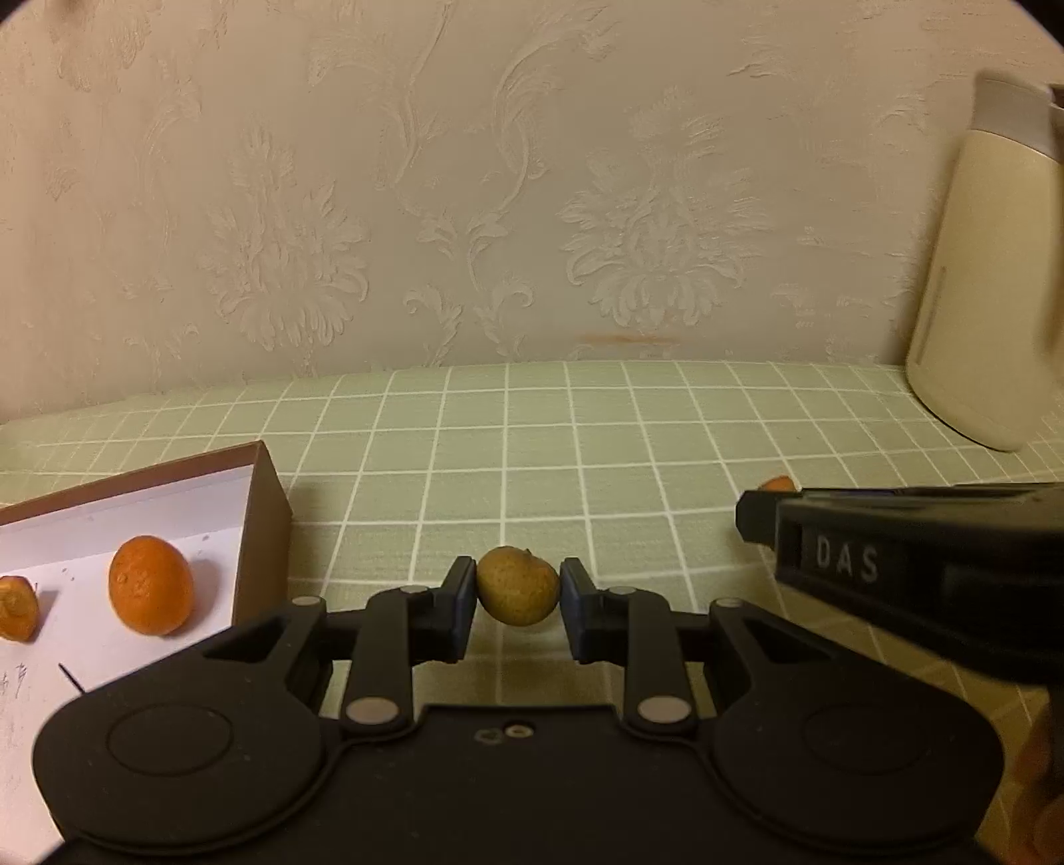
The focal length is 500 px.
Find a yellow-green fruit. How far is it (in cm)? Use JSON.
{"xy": [517, 586], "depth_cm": 13.7}
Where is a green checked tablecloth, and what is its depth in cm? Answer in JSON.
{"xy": [599, 440], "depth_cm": 25.9}
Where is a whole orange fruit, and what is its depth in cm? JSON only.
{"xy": [151, 584], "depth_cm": 14.9}
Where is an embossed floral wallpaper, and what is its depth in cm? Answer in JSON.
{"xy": [466, 200], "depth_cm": 28.2}
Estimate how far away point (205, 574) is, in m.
0.188
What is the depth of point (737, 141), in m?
0.254
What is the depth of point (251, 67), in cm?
21.1
